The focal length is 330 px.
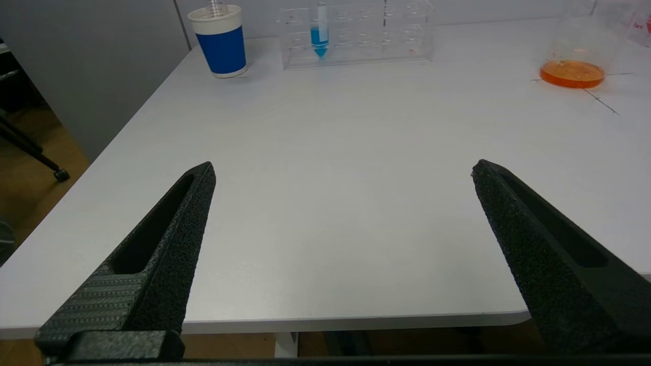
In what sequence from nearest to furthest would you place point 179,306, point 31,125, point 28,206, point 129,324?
point 129,324, point 179,306, point 28,206, point 31,125

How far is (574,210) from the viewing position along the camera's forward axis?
26.7 cm

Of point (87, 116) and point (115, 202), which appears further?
point (87, 116)

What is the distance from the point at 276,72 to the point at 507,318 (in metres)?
0.45

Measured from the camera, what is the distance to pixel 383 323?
21.5 centimetres

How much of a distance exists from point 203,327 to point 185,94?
1.207 ft

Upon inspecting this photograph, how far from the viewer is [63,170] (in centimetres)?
162.4

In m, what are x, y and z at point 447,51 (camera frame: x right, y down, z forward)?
(0.206, -0.212, 0.534)

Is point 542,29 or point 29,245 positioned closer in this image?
point 29,245

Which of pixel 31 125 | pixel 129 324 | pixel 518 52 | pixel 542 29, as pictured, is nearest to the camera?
pixel 129 324

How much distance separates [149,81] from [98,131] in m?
0.27

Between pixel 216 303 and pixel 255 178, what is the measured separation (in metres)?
0.13

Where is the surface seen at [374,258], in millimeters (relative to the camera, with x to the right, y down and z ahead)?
(40, 59, 249)

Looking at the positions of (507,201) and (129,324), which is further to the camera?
(507,201)

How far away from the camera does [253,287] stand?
0.782 feet

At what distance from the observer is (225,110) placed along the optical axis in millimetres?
441

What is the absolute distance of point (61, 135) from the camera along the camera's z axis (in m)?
1.93

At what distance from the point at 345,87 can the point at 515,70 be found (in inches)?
9.60

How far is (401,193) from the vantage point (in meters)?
0.30

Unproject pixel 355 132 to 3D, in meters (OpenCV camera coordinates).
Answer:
(0.038, -0.054, 0.376)

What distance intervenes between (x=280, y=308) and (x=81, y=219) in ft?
0.72

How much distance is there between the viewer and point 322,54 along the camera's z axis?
529 millimetres

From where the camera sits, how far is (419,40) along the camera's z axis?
0.55m
